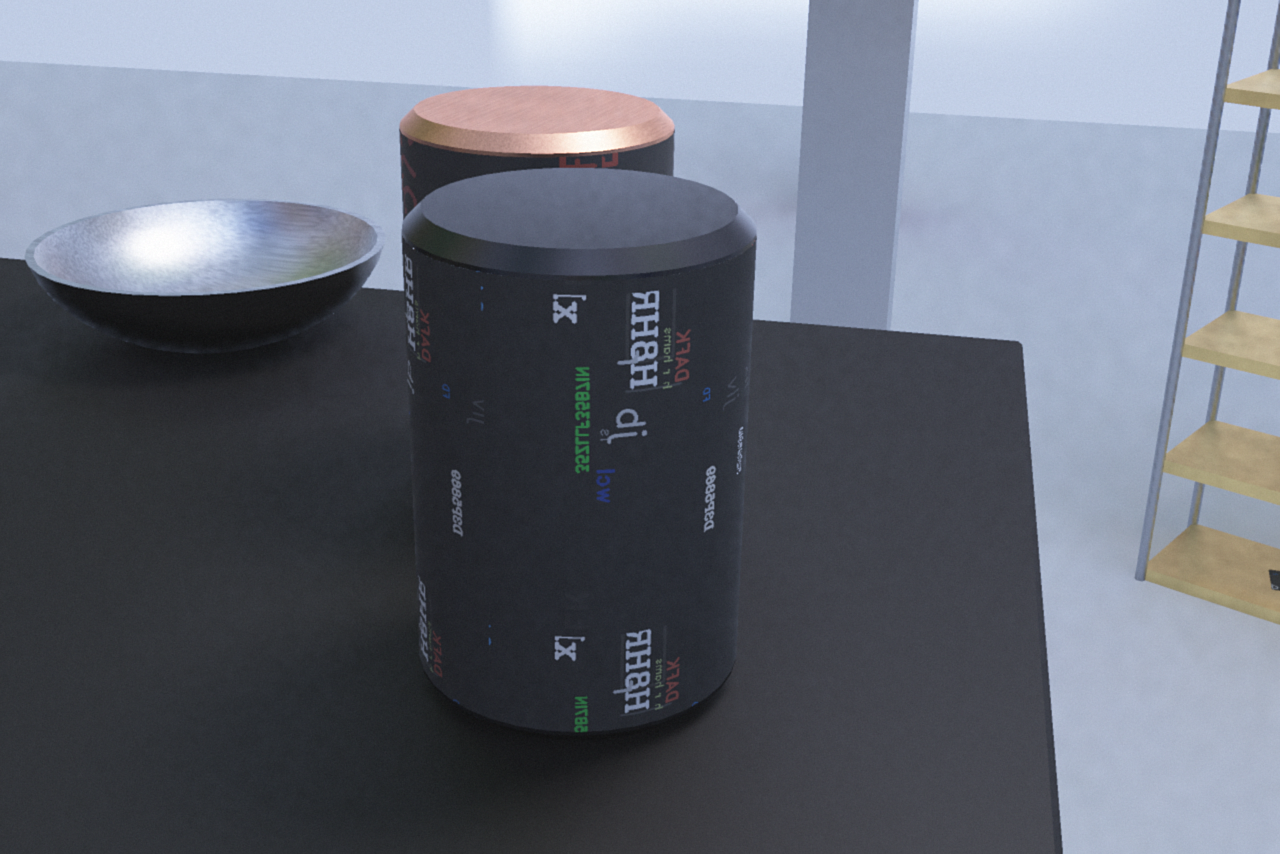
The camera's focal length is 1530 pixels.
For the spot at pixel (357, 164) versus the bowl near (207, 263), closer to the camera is the bowl near (207, 263).
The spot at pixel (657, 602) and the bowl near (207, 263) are thirty-six centimetres apart.
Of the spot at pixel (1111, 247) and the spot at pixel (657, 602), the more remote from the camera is the spot at pixel (1111, 247).
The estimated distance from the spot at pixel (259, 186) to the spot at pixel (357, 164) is thirty-one centimetres.
